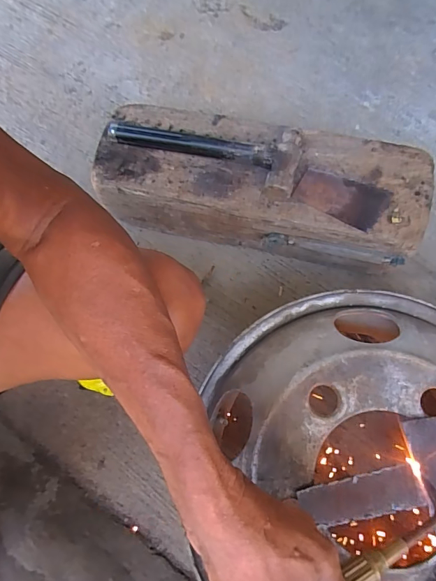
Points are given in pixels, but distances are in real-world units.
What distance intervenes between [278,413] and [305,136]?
392 millimetres

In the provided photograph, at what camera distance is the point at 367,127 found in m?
0.761

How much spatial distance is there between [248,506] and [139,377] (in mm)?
106

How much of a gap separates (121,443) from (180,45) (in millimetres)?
772

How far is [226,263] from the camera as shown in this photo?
0.688 meters

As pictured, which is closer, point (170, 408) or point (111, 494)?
point (170, 408)

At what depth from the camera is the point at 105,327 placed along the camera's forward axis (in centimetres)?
27.1

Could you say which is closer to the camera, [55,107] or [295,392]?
[295,392]

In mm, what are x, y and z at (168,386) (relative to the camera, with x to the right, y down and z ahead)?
(-32, 63, 259)

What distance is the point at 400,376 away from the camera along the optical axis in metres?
0.439

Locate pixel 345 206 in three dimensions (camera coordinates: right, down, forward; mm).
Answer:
(176, -116, 543)

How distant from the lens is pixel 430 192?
1.812ft

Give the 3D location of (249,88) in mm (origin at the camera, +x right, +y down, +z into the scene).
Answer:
(61, -397, 771)

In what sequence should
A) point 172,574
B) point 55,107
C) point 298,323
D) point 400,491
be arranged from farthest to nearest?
1. point 55,107
2. point 172,574
3. point 298,323
4. point 400,491

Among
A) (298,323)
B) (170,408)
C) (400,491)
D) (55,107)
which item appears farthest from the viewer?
(55,107)

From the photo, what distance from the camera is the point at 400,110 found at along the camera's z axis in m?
0.762

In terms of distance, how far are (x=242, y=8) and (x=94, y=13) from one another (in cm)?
30.8

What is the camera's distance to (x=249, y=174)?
0.567 meters

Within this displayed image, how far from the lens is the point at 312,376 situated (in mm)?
441

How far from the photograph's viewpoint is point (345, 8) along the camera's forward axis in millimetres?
818

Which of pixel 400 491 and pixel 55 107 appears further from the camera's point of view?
pixel 55 107

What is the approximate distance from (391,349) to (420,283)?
286 millimetres

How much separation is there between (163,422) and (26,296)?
18.9 cm
